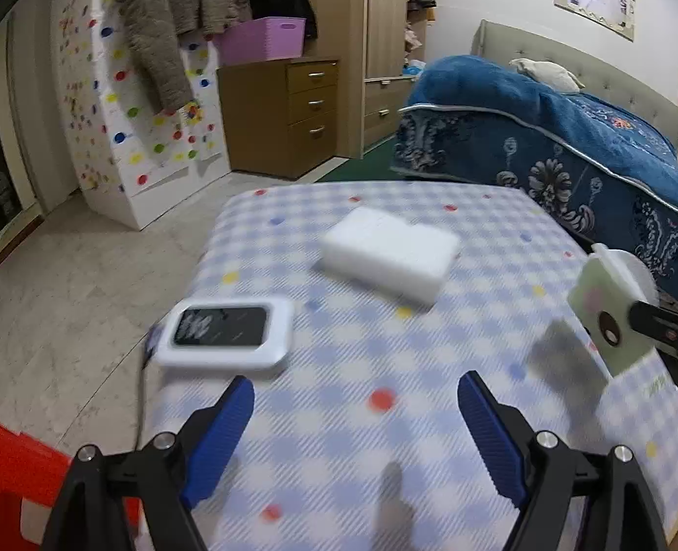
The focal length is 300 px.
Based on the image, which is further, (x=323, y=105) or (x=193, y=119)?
(x=323, y=105)

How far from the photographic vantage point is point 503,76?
0.385m

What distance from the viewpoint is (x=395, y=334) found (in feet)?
0.666

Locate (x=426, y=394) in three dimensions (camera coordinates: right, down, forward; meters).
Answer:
(0.053, 0.072, 0.168)

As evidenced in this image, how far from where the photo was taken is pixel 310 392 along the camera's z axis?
0.171 m

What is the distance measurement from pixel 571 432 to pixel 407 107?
1.596ft

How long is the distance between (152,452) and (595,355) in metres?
0.289

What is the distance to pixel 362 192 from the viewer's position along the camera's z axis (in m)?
0.368

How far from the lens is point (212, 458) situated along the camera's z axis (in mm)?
73

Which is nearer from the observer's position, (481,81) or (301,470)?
(301,470)

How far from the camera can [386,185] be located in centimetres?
38.3

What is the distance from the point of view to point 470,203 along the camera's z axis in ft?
1.168

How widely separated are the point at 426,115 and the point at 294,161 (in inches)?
36.94

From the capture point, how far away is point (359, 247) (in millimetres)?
230

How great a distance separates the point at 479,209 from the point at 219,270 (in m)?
0.307

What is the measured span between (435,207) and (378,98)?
1502mm

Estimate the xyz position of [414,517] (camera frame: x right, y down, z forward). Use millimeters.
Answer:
(37, 121, 112)

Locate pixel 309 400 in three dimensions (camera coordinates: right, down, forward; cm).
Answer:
(-1.8, 7.3, 16.7)

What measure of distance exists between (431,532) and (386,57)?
193.0 centimetres

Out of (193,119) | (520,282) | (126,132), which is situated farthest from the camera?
(193,119)

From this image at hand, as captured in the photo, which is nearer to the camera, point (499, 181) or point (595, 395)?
point (595, 395)

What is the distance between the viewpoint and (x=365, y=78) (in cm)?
130.9

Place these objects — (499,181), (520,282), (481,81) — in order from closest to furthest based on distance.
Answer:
(520,282)
(481,81)
(499,181)
